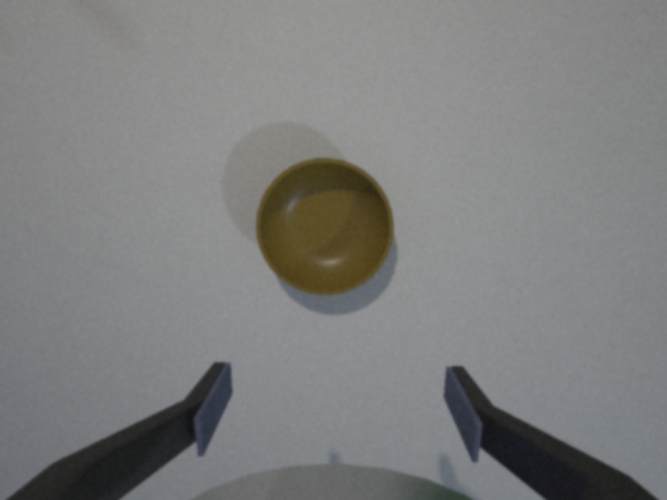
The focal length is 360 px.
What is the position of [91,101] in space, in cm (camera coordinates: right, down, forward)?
(-18.0, -11.0, 26.6)

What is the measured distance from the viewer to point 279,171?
0.889 feet

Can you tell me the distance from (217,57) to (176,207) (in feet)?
0.374

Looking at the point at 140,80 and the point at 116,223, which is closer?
the point at 140,80

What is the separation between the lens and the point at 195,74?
10.25 inches

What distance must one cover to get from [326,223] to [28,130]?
0.237 metres

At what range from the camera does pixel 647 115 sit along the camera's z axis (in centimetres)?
25.5

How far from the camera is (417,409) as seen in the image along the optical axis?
0.994 feet

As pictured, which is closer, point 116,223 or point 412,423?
point 116,223

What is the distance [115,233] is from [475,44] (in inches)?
11.95

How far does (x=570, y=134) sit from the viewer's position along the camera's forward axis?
0.259 metres

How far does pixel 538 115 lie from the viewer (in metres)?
0.257

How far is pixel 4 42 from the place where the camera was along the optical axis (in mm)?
261

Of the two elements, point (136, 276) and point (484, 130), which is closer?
point (484, 130)

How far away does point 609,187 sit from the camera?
0.869 ft

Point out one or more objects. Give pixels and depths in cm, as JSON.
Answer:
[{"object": "bowl", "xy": [324, 226], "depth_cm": 27.3}]

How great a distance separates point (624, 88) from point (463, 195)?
13.0cm

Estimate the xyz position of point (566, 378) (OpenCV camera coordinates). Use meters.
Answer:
(0.190, 0.105, 0.293)
